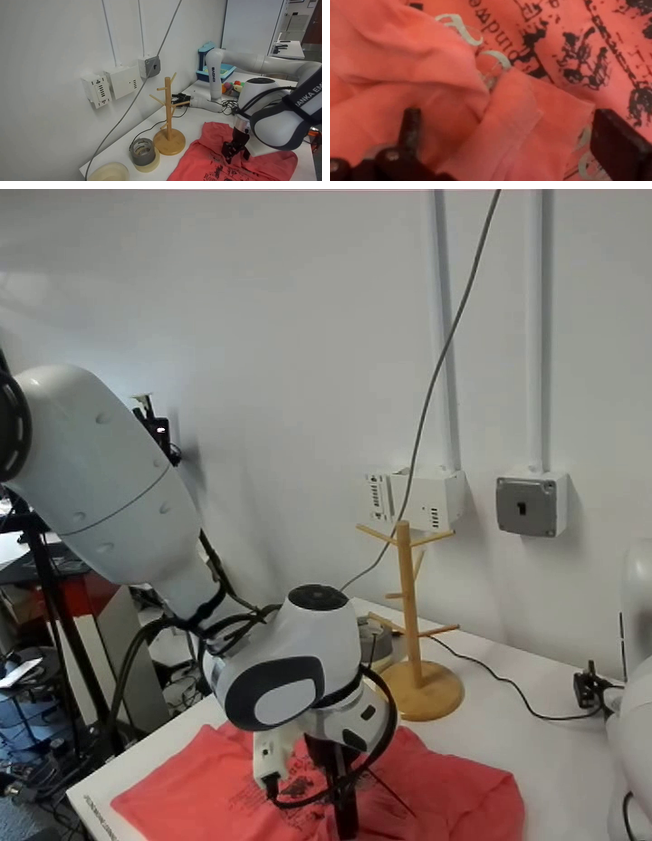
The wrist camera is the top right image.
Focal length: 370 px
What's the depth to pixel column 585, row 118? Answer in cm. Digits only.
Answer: 20
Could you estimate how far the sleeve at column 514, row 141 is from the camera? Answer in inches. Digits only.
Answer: 7
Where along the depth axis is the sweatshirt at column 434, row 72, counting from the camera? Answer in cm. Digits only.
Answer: 15
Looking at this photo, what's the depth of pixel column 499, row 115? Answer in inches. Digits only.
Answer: 7
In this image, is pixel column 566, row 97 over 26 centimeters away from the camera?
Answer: no
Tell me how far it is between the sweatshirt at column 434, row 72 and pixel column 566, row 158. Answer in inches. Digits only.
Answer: 4
